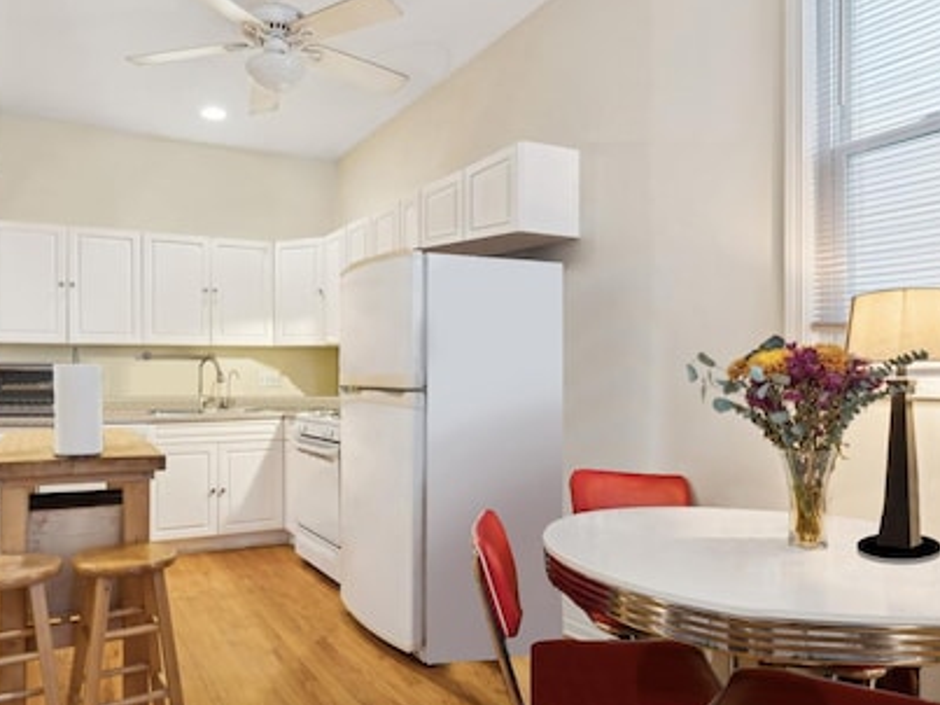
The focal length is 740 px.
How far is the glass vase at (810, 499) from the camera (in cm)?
176.8
